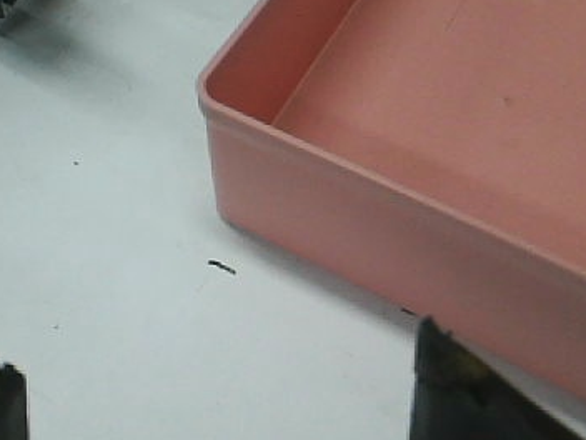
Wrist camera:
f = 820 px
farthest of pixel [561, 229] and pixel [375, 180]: pixel [561, 229]
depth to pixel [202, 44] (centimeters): 49.5
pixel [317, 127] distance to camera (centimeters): 46.4
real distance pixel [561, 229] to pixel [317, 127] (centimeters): 13.8
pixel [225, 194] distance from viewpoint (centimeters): 40.1
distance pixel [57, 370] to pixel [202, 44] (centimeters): 22.0
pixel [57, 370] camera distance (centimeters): 37.8
